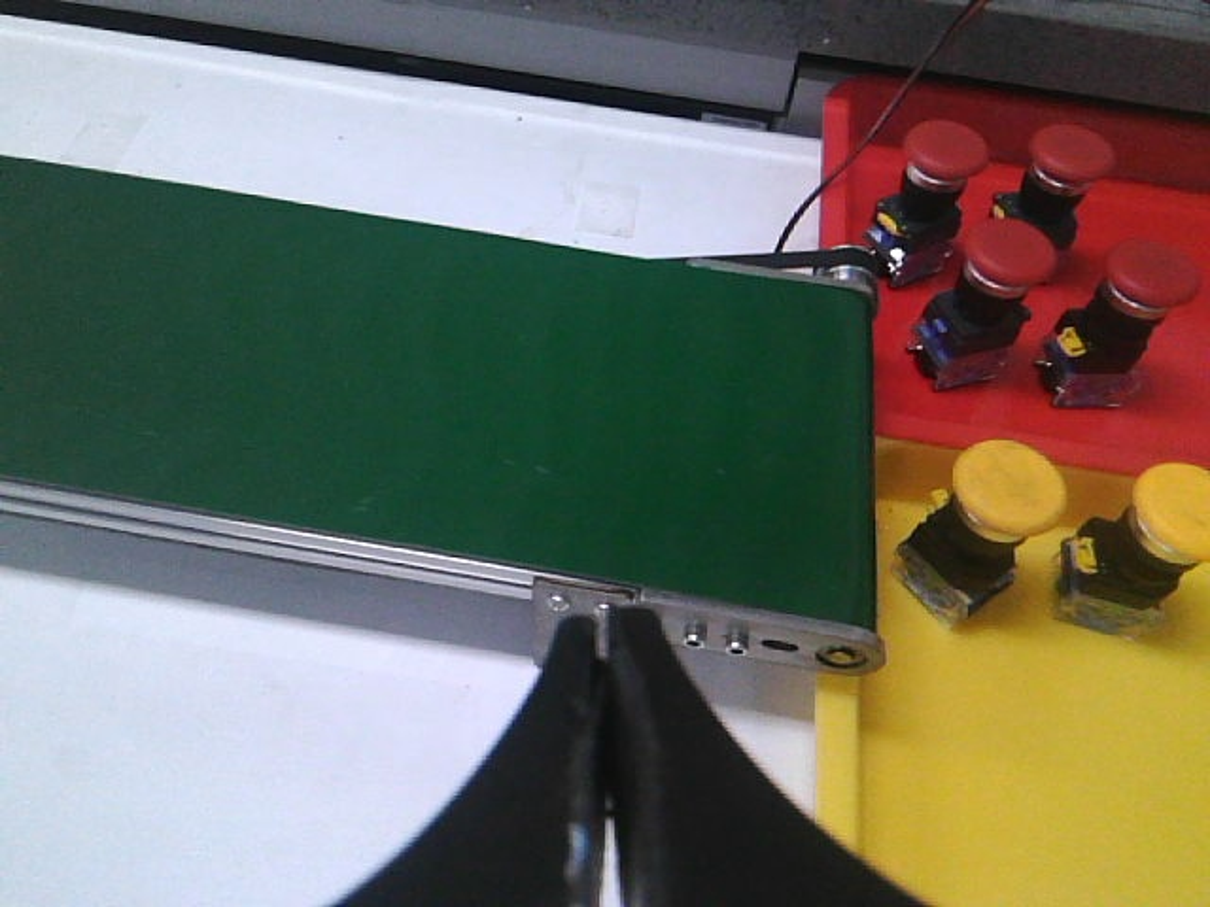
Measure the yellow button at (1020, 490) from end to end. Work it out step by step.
Physical size ≈ 3.6 cm
Opposite edges: (955, 490), (1065, 490)
Apparent size = 1065 - 955 = 110 px
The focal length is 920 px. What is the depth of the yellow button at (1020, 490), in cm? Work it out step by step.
Distance = focal length * physical size / apparent size = 920 * 3.6 / 110 = 30.1 cm
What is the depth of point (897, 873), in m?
0.312
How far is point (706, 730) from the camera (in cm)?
8.4
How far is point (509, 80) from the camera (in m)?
0.567
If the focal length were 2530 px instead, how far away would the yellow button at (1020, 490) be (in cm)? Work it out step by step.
Distance = focal length * physical size / apparent size = 2530 * 3.6 / 110 = 82.8 cm
